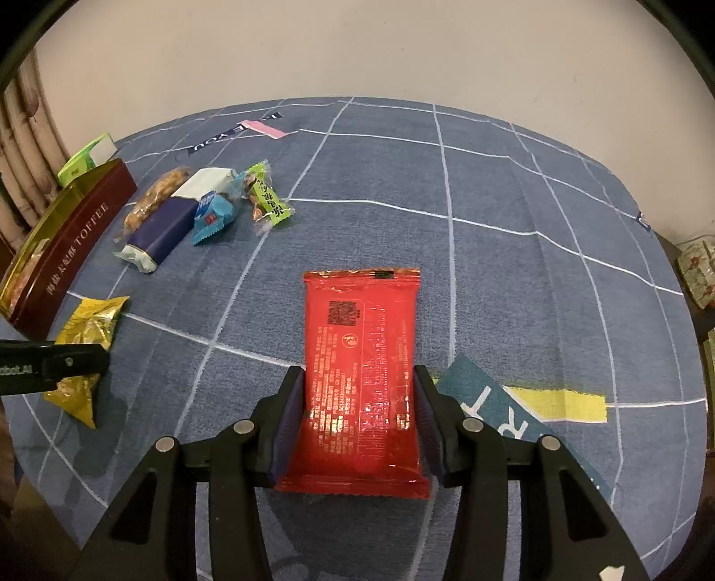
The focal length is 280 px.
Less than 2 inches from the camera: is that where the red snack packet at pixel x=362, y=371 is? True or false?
False.
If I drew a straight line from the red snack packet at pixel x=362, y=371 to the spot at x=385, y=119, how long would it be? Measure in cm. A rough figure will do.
approx 32 centimetres
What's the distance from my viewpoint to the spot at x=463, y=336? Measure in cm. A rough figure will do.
The camera is 14 centimetres from the spot at x=463, y=336.
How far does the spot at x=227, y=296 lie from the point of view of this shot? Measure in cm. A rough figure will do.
The camera is 15 centimetres from the spot at x=227, y=296.
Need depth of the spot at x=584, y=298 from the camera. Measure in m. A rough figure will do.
0.15 metres, roughly.
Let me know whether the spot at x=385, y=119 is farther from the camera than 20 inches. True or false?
False.
